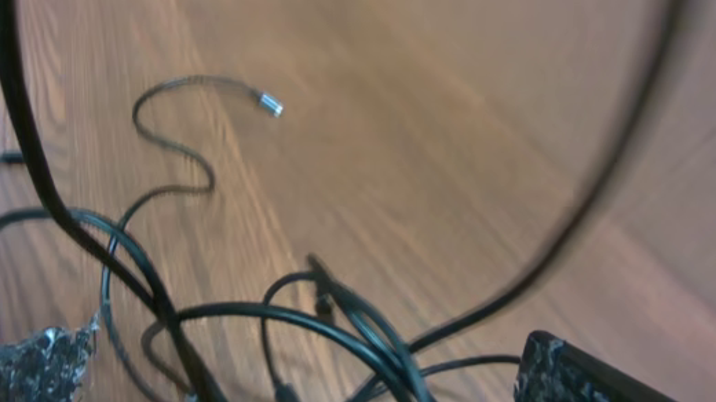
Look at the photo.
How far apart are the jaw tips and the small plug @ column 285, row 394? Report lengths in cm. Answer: 23.1 centimetres
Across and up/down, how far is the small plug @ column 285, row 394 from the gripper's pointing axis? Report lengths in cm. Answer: 1.4 centimetres left, then 18.1 centimetres down
